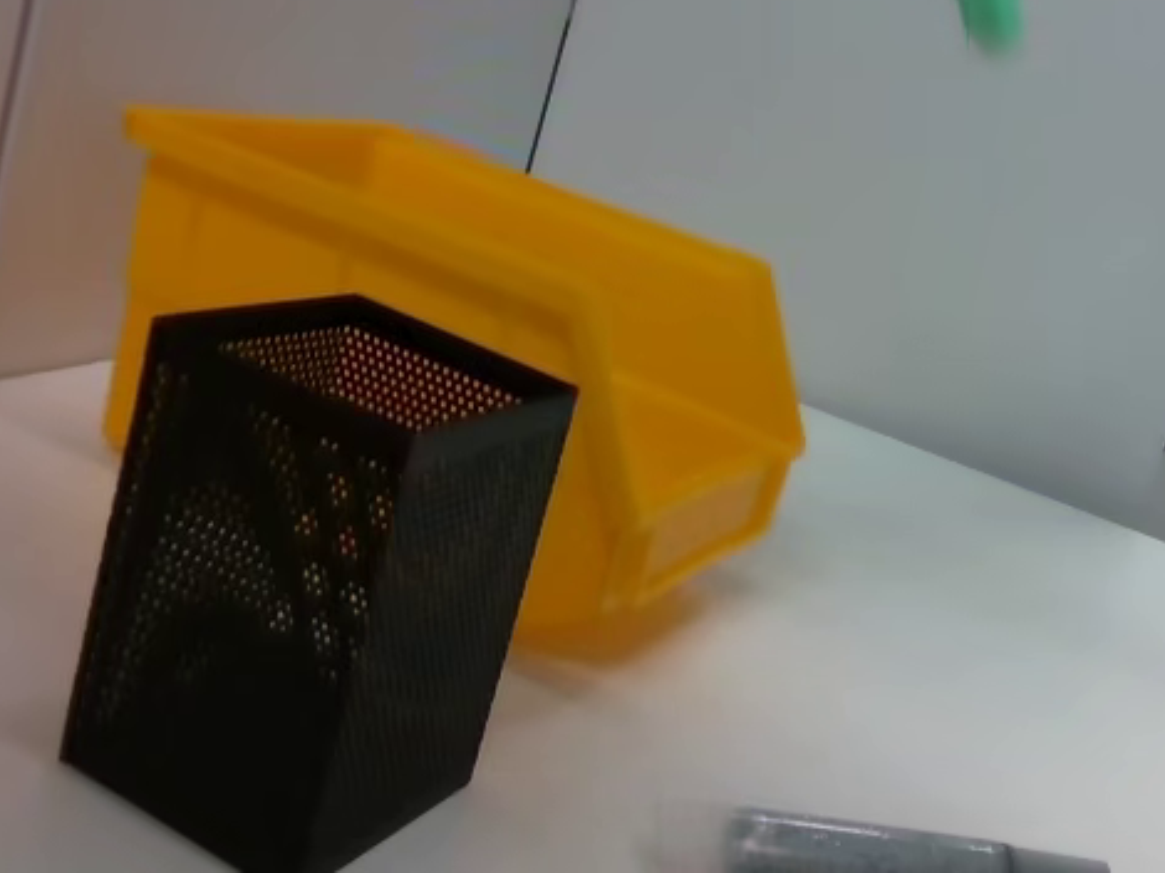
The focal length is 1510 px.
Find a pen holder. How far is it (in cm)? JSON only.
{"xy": [313, 576], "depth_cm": 32.3}
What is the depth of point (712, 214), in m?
0.887
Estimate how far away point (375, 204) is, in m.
0.467
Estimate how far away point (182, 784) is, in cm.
34.0
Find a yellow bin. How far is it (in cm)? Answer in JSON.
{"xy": [655, 328], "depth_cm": 57.2}
